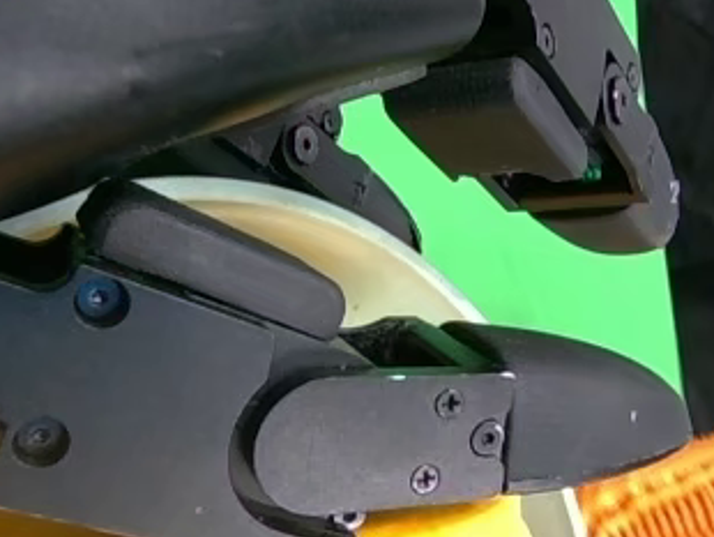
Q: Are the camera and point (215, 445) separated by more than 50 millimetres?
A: Yes.
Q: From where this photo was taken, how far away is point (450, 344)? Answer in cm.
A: 11.8 centimetres.
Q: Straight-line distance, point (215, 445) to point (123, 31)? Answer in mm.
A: They're about 42 millimetres apart.
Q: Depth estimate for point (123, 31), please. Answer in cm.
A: Its depth is about 6.8 centimetres.
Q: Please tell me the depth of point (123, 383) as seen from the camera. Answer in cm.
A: Its depth is about 8.8 centimetres.
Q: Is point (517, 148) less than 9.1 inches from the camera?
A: Yes.
